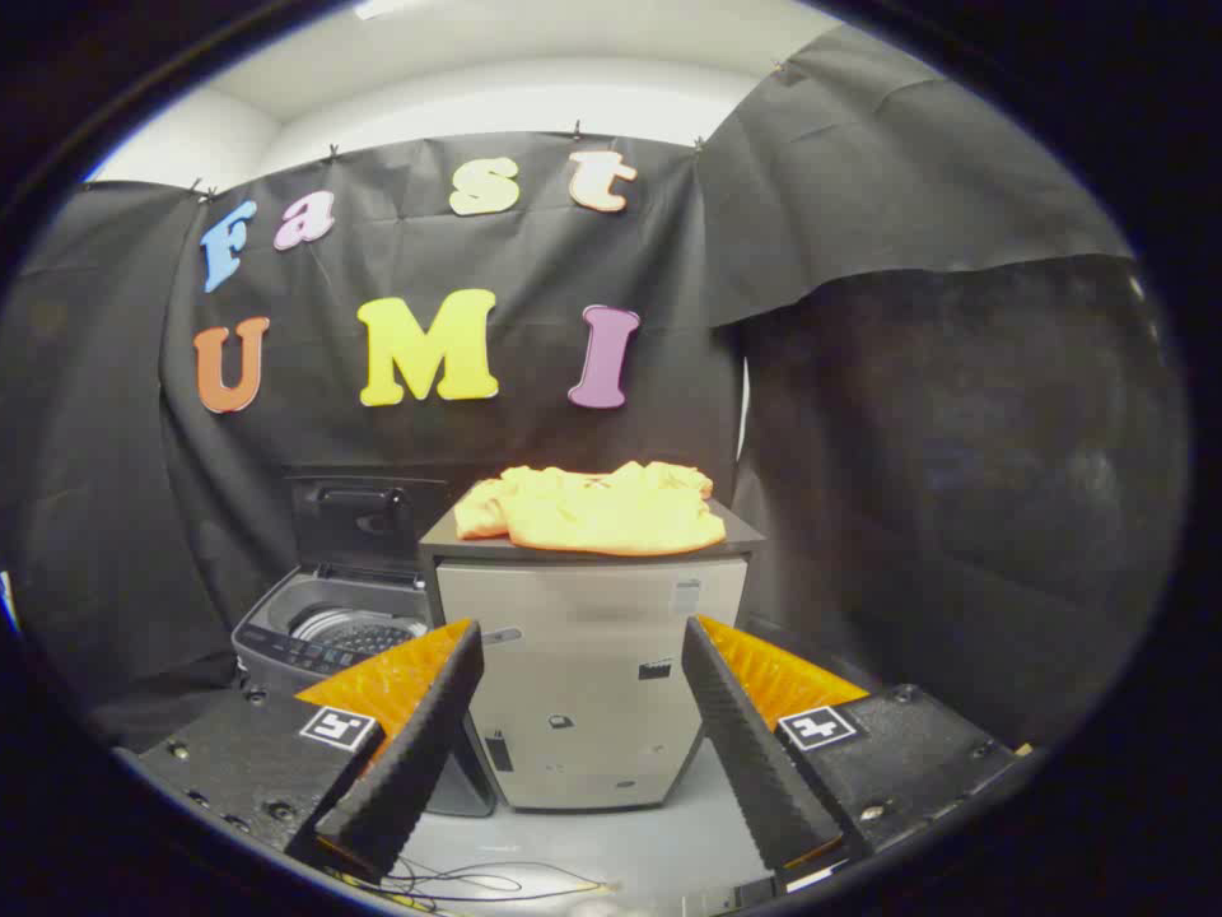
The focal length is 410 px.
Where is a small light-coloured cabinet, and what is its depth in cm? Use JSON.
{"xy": [591, 689], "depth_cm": 40.8}
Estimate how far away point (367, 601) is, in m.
0.664
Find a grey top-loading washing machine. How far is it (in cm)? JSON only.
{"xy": [322, 631], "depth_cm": 57.9}
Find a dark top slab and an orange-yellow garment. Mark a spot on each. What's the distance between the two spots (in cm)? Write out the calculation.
Dark top slab: pixel (731, 541), depth ≈ 40.7 cm
Orange-yellow garment: pixel (596, 506), depth ≈ 47.4 cm
Offset across the image ≈ 14.6 cm
Depth offset = 47.4 - 40.7 = 6.7 cm
Straight-line distance = √(offset across the image² + depth offset²) = √(14.6² + 6.7²) = 16.1 cm
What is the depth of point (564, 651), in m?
0.392
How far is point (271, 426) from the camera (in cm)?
90.1
